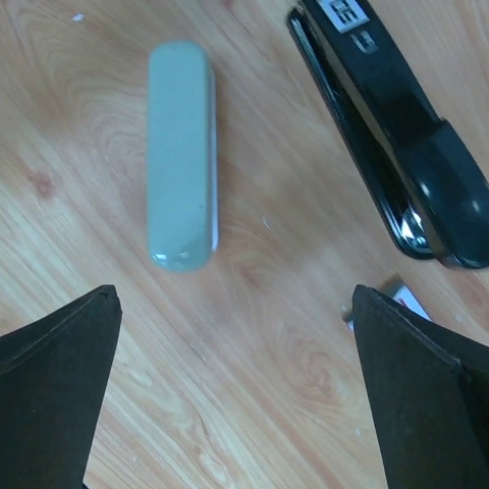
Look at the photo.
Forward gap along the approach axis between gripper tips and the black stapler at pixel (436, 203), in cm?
Around 4.5 cm to go.
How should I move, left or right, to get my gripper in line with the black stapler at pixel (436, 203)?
For the black stapler at pixel (436, 203), it's right.
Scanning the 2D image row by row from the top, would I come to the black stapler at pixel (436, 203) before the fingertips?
Yes.
